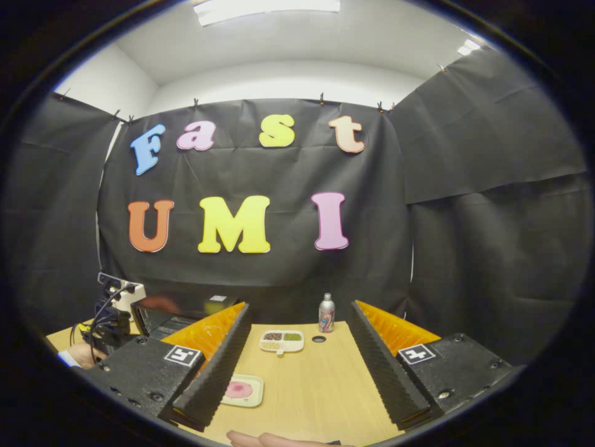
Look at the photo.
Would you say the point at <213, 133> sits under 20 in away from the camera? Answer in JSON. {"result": false}
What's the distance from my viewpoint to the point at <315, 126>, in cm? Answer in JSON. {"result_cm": 100.4}
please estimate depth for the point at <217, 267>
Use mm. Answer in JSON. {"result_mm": 883}
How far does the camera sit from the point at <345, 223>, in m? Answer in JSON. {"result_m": 0.948}
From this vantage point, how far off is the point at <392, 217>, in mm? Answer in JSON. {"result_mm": 956}
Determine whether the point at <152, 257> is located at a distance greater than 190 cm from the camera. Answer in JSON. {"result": false}
